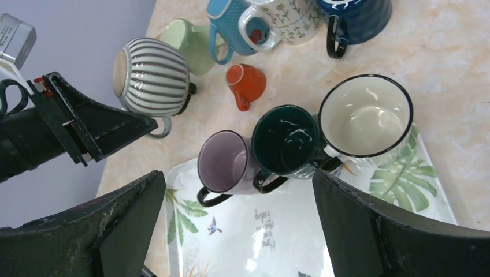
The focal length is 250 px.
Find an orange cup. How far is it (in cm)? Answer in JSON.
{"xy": [245, 77], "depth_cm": 41.2}
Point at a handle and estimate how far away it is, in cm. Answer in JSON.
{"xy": [336, 53], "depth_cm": 37.5}
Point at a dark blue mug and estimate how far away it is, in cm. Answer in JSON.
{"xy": [356, 18], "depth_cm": 32.1}
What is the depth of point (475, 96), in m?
0.286
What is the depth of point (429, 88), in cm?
31.1
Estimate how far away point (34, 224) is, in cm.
7.3
